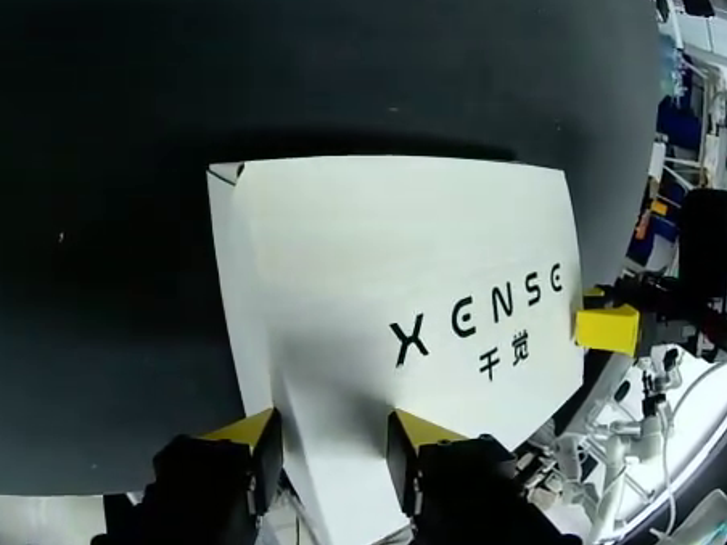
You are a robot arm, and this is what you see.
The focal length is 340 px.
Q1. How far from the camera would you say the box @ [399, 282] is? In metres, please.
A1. Around 0.106 metres.

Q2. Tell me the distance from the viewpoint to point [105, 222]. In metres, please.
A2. Around 0.103 metres.

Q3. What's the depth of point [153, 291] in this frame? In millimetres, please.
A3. Around 125 millimetres.

